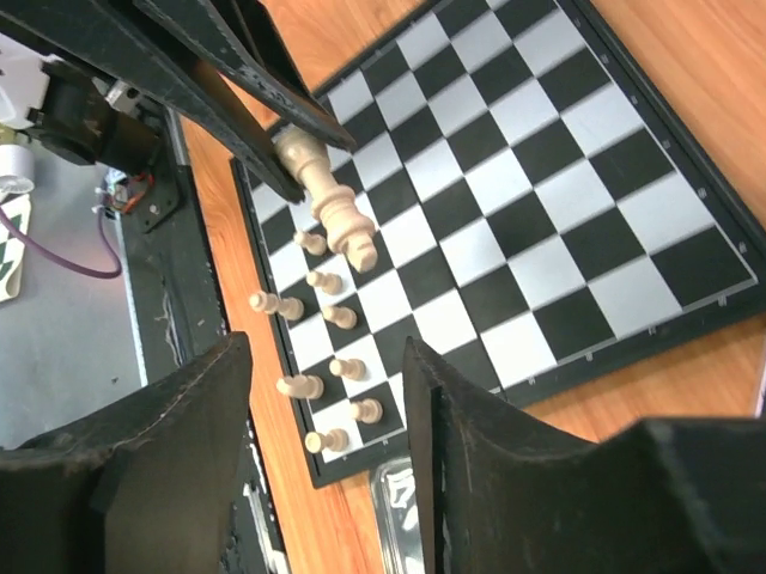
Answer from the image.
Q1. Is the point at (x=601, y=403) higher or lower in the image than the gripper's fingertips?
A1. The point at (x=601, y=403) is lower in the image.

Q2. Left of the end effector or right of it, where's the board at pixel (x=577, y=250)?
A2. The board at pixel (x=577, y=250)? right.

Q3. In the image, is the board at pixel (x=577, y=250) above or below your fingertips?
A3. In the image, the board at pixel (x=577, y=250) is above the fingertips.

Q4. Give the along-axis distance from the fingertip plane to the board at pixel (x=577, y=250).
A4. 13.1 centimeters more.

